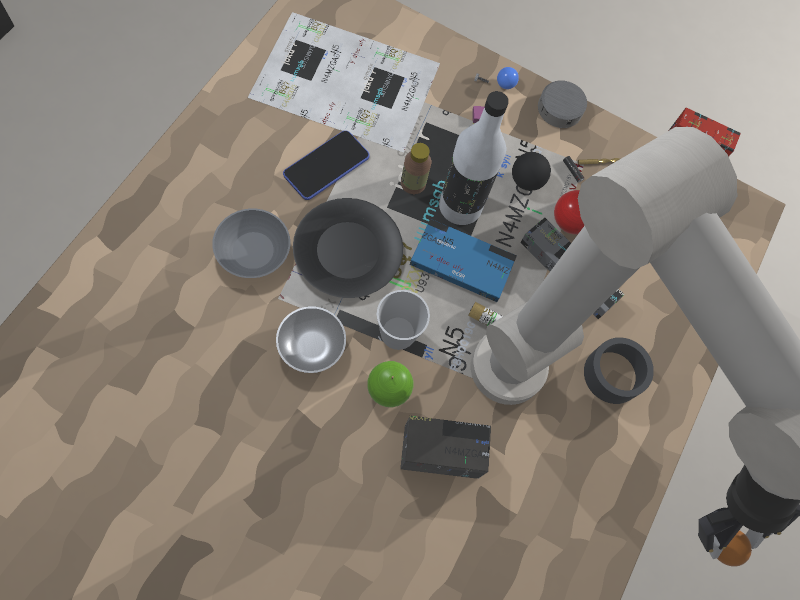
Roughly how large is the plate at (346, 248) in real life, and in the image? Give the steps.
True size ≈ 17.9 cm
Edges: (293, 248), (402, 248)
Size in the image = 402 − 293 = 109 px
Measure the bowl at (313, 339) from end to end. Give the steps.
True size ≈ 10.7 cm
Edges: (276, 339), (345, 339)
Size in the image = 345 − 276 = 69 px
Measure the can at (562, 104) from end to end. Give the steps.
True size ≈ 8.1 cm
Edges: (542, 94), (582, 114)
Size in the image = √((582 − 542)² + (114 − 94)²) = 45 px
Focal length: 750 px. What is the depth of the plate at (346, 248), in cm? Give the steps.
Distance = focal length × true size ÷ size in the image = 750 × 17.9 ÷ 109 = 123.2 cm
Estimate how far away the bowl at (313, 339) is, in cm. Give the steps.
Distance = focal length × true size ÷ size in the image = 750 × 10.7 ÷ 69 = 116.3 cm
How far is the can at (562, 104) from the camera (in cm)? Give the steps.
Distance = focal length × true size ÷ size in the image = 750 × 8.1 ÷ 45 = 135.0 cm
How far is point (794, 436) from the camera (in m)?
0.63
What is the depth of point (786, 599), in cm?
180.7
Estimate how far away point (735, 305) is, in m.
0.64
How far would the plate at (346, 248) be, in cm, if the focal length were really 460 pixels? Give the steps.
Distance = focal length × true size ÷ size in the image = 460 × 17.9 ÷ 109 = 75.5 cm
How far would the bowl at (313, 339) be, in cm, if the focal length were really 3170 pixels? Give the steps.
Distance = focal length × true size ÷ size in the image = 3170 × 10.7 ÷ 69 = 491.6 cm
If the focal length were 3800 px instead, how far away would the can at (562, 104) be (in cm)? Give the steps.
Distance = focal length × true size ÷ size in the image = 3800 × 8.1 ÷ 45 = 684.0 cm
